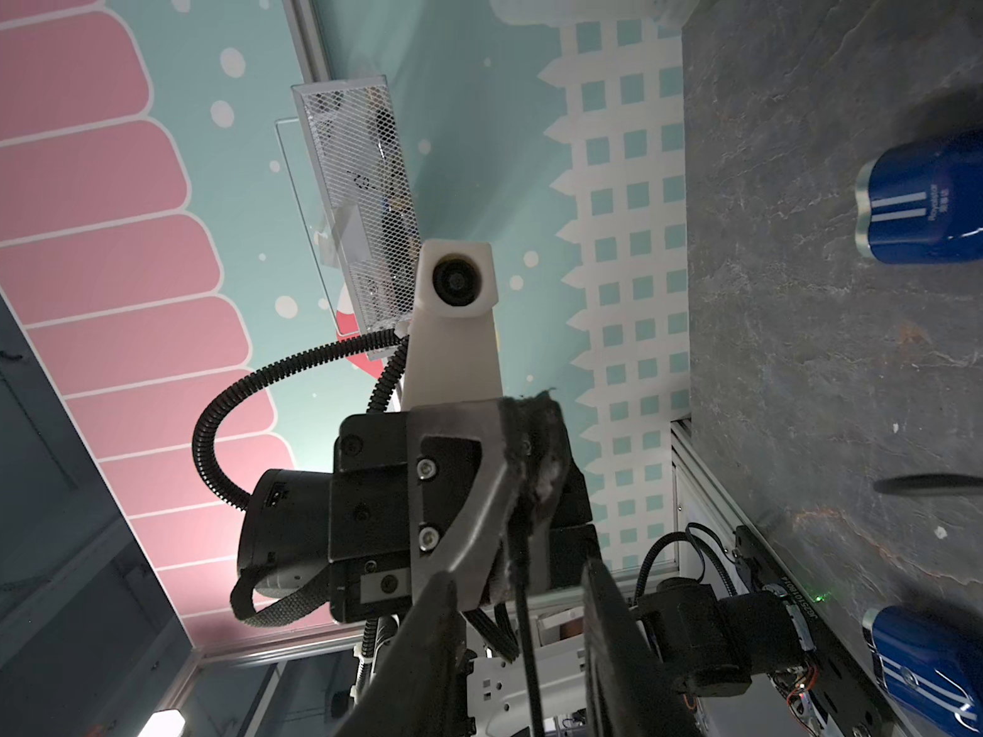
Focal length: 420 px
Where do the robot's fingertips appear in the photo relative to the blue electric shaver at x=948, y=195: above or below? Below.
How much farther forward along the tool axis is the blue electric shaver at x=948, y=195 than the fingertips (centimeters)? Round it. About 14 centimeters.
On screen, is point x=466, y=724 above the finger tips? No.
